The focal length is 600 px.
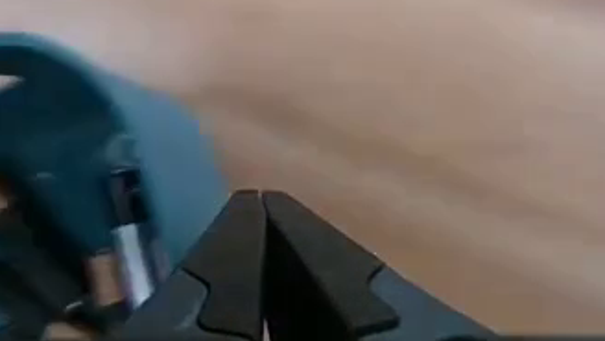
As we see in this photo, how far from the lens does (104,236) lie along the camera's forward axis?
161 mm

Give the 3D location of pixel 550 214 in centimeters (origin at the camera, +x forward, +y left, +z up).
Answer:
(14.5, -5.4, -0.9)

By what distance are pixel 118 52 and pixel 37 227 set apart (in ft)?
0.18

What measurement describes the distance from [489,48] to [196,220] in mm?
77

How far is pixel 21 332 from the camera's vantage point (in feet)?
0.53

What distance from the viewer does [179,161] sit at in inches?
5.45

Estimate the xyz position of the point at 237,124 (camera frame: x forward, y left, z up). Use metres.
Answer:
(0.156, 0.017, 0.012)

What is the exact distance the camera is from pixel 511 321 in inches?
5.85

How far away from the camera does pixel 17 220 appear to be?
161 mm

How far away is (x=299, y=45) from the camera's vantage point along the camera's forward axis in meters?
0.15

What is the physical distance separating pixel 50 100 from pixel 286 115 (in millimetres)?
62

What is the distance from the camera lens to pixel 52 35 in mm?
163

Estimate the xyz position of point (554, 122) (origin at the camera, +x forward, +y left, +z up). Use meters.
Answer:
(0.142, -0.055, 0.011)

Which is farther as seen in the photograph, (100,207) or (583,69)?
(100,207)

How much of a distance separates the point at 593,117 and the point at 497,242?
34mm

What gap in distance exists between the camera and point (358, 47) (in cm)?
14.8

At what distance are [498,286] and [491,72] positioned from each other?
0.161ft

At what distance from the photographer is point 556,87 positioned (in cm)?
14.1

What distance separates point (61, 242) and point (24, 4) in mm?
71

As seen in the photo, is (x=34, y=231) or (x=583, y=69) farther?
(x=34, y=231)
